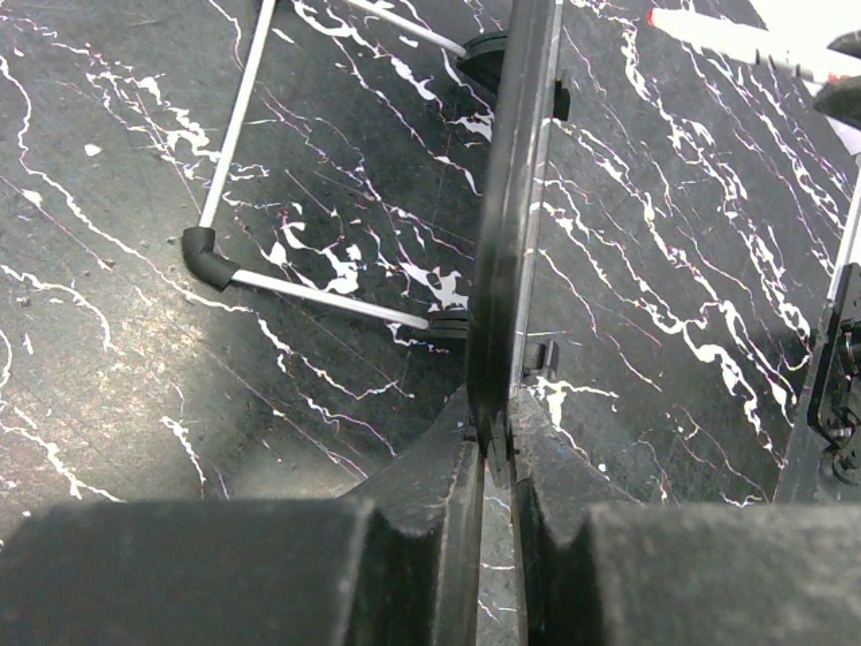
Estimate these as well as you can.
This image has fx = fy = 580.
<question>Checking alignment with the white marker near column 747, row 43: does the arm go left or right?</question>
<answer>Right</answer>
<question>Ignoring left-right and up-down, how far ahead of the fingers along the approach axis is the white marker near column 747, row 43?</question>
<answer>Approx. 109 mm</answer>
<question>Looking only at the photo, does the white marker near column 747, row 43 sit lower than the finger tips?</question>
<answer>No</answer>
